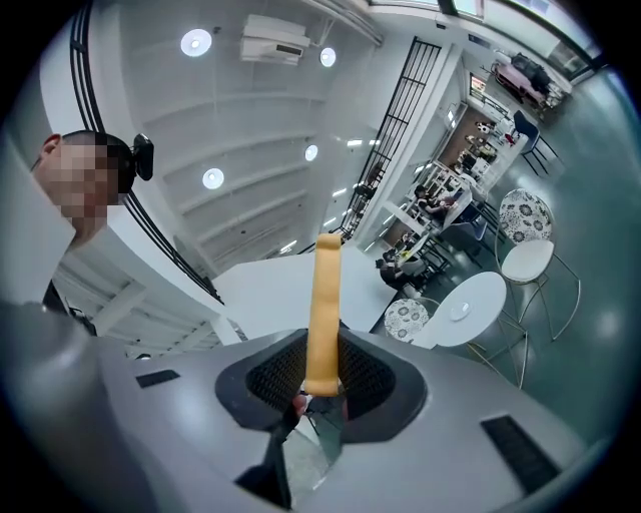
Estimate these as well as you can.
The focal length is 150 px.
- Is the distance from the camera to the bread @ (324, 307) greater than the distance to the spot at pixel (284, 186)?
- Nope.
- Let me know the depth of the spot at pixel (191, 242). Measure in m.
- 3.695 m.
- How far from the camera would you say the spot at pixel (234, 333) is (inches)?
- 82.4 in.
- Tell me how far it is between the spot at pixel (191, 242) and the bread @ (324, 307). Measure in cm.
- 527.8 cm.
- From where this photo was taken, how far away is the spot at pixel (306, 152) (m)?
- 4.170 m.
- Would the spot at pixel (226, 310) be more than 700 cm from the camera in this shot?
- Nope.
